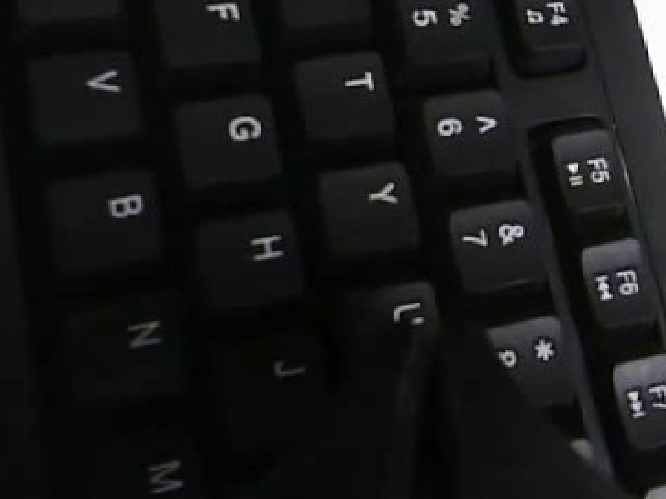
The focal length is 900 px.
fingertips to the keyboard at <202, 109> under 1 in? Format: JSON
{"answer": false}

